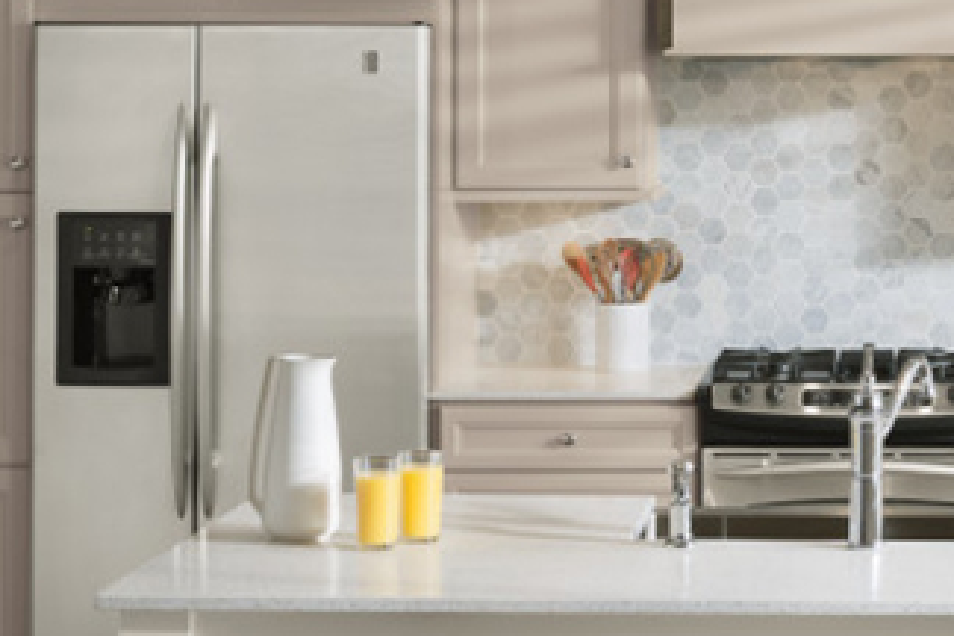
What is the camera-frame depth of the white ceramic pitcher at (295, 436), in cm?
325.6
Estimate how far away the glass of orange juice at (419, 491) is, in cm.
327.9
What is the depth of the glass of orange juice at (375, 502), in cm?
322.9
